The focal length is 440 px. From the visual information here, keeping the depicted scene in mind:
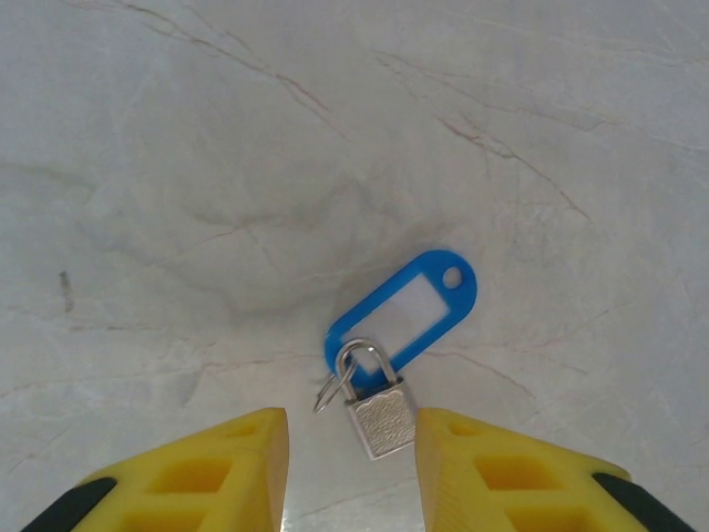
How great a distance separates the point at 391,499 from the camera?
0.420 feet

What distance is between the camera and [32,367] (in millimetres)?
119

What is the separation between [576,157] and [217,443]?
119 mm

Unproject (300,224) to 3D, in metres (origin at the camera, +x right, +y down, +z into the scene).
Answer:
(-0.013, -0.012, 0.121)

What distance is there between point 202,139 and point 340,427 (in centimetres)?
9.0

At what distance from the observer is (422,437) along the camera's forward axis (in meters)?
0.086

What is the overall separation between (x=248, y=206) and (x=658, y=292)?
12.3 cm

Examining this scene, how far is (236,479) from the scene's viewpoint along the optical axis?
6.4cm

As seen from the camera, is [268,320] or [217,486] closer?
[217,486]

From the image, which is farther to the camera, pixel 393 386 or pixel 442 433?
pixel 393 386

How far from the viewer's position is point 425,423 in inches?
3.28

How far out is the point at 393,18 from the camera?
0.390 feet

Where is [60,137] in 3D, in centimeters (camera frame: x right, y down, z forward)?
(-7.7, -3.5, 11.5)

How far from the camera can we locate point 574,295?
0.128m

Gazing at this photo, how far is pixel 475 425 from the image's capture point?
0.081 m

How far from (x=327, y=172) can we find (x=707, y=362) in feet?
0.423
